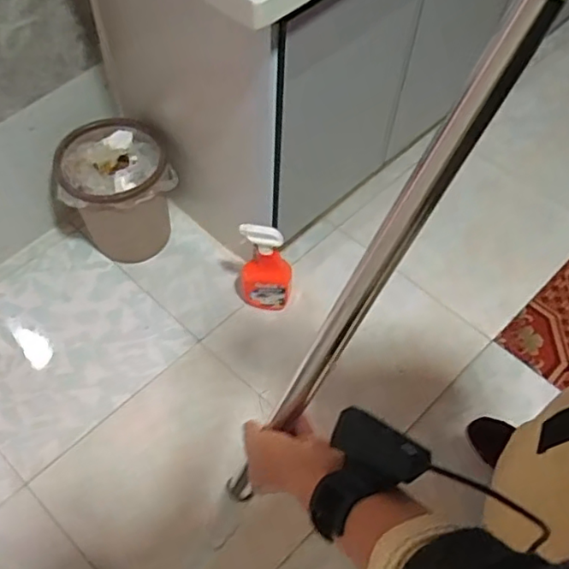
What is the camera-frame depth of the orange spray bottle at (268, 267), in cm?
138.3
